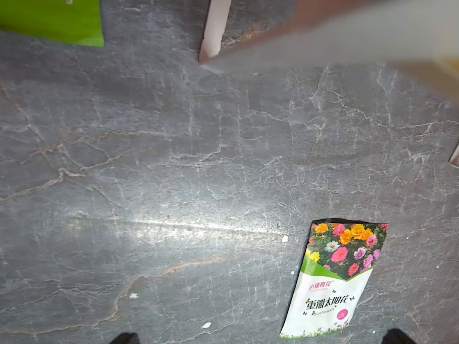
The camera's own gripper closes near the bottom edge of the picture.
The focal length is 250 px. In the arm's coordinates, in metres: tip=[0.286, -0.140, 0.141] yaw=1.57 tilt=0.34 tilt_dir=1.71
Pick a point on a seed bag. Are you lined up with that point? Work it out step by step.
Seed bag: at (341, 256)
Where the gripper would land: (206, 200)
Offset right in the picture ≈ 0.137 m
Offset up in the picture ≈ -0.082 m
Picture right, in the arm's axes = (cos(yaw), sin(yaw)) = (cos(1.57), sin(1.57)) = (0.001, 1.000)
Picture up, in the arm's axes = (-sin(yaw), cos(yaw)) = (-1.000, 0.001)
Move = offset right × picture right + offset up × picture up = 0.137 × (0.001, 1.000) + (-0.082) × (-1.000, 0.001) = (0.082, 0.137) m
Target = tip + move = (0.286, -0.140) + (0.082, 0.137) = (0.368, -0.003) m
Length of the move = √(0.082² + 0.137²) = 0.160 m
Lined up (within 0.02 m)? 0.160 ≥ 0.02, so no
